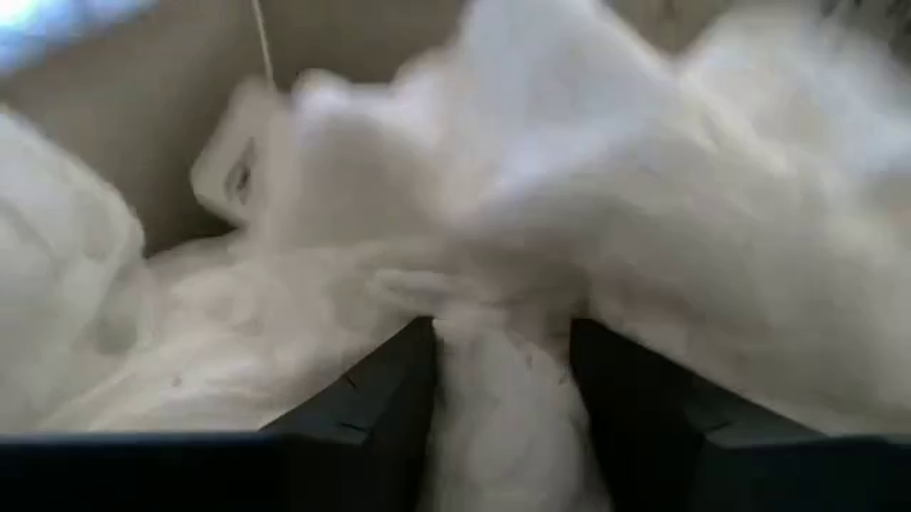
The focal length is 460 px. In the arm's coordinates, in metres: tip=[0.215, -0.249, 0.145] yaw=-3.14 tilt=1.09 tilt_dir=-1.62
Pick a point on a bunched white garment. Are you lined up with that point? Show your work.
Bunched white garment: pixel (484, 285)
Where the gripper would land if lowered vertically: (507, 337)
Error right in the image ~ -0.007 m
Error up in the image ~ 0.001 m
Image right, in the arm's axes = (cos(yaw), sin(yaw)) = (cos(-3.14), sin(-3.14)) = (-1.000, -0.002)
Image up, in the arm's axes = (-sin(yaw), cos(yaw)) = (0.002, -1.000)
Move = error right * image right + error up * image up = -0.007 * (-1.000, -0.002) + 0.001 * (0.002, -1.000) = (0.007, -0.001) m
Goal = tip + move = (0.215, -0.249) + (0.007, -0.001) = (0.222, -0.250) m
Distance to move = sqrt(0.007**2 + (-0.001)**2) = 0.007 m
Lined up (within 0.02 m)? 0.007 < 0.02, so yes
